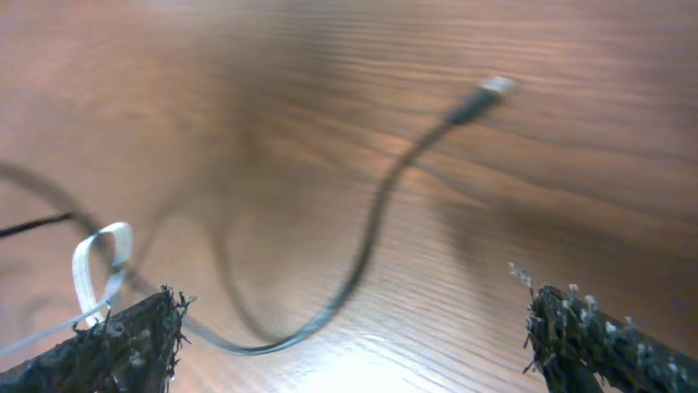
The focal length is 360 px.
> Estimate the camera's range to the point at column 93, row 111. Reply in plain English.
It's about 0.404 meters away.
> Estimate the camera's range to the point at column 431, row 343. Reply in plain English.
It's about 0.191 meters away.
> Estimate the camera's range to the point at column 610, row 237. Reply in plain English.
It's about 0.173 meters away.
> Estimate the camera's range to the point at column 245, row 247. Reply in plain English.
It's about 0.260 meters away.
